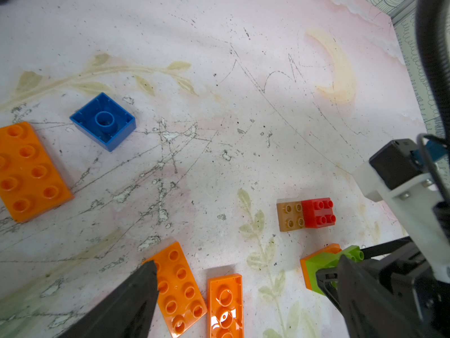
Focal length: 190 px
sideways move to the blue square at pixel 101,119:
Left by 12.3 cm.
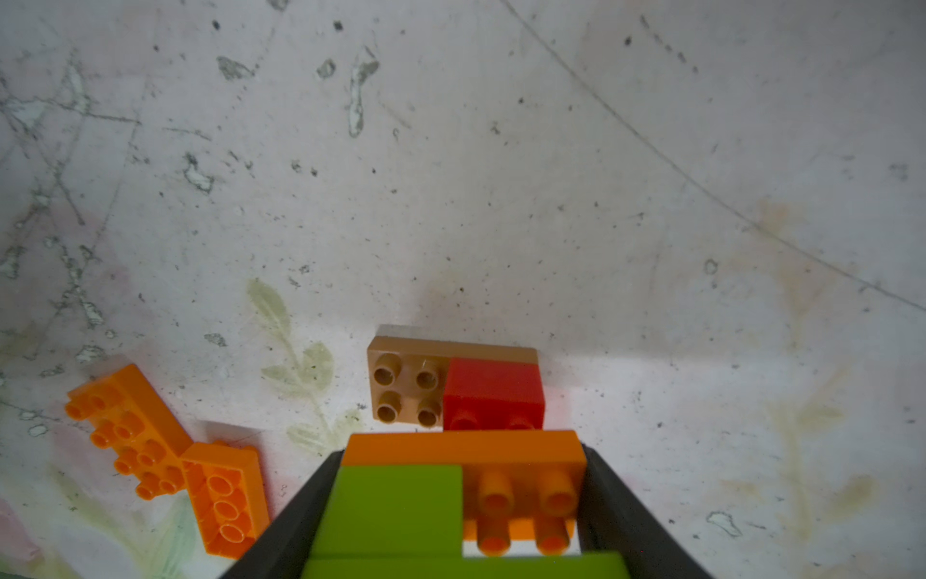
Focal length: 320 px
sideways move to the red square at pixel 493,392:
Right by 1.0 cm.
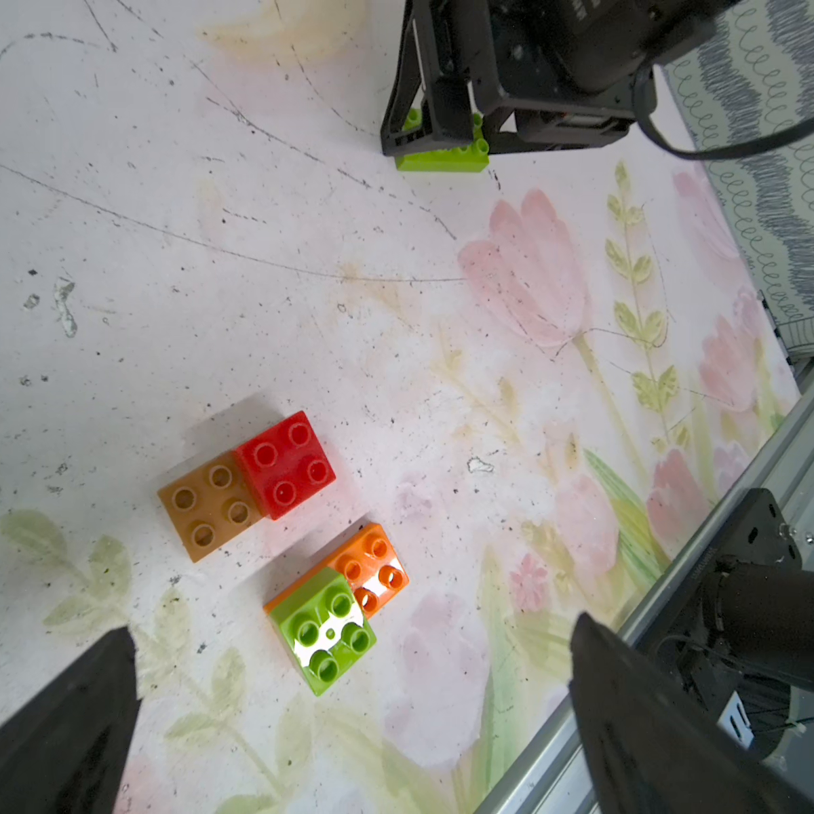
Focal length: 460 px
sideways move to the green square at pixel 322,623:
Left by 1.4 cm.
